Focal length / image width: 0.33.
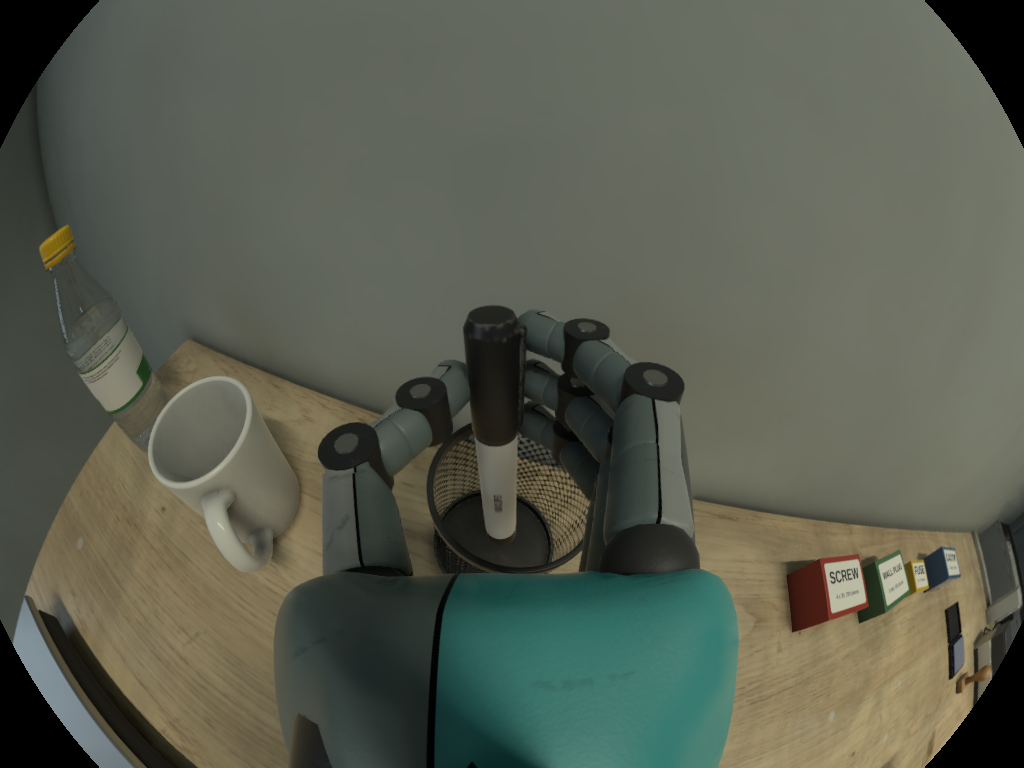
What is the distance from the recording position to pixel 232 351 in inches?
11.16

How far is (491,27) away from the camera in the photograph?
8.4cm

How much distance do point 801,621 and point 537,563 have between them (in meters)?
0.258

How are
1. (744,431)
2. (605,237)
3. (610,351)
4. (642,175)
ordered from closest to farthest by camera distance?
(610,351) → (642,175) → (605,237) → (744,431)

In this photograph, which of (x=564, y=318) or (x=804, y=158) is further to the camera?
(x=564, y=318)

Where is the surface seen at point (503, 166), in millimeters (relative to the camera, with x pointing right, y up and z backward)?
(-4, 97, -130)

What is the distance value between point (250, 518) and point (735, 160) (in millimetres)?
316

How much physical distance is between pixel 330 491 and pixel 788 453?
0.301 m

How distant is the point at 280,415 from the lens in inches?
10.03

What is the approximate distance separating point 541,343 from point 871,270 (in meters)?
0.193

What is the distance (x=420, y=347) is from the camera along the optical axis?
0.218m

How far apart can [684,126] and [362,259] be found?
181 mm

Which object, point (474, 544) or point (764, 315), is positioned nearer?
point (764, 315)

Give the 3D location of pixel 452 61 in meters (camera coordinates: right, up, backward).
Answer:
(-0.025, 0.138, -0.097)

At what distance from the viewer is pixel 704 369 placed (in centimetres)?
17.8

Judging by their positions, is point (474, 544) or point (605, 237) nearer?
point (605, 237)

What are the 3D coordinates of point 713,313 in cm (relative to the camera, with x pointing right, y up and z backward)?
(10.5, 3.7, -15.4)

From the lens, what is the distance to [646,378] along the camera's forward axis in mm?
72

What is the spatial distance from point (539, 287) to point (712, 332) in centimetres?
9.8

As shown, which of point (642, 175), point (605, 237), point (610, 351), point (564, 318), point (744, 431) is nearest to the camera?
point (610, 351)

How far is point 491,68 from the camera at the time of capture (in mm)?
98

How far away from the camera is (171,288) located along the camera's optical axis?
0.239 m

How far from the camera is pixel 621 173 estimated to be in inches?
4.76
